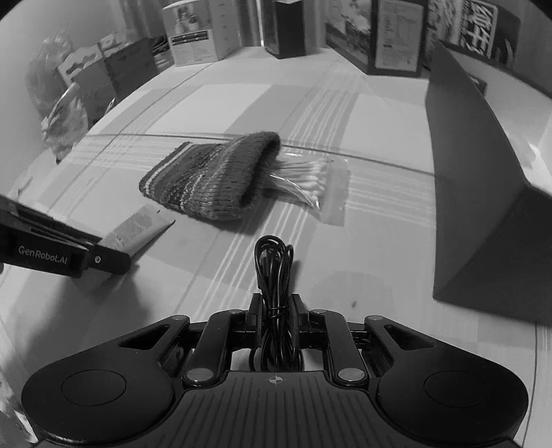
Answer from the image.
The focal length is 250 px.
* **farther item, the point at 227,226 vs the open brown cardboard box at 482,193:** point at 227,226
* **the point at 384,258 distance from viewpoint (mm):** 184
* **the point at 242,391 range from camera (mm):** 51
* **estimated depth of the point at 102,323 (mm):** 171
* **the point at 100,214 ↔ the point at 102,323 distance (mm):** 136
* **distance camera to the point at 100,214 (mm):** 247
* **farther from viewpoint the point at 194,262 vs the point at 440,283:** point at 194,262
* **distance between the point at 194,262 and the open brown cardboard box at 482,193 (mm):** 206
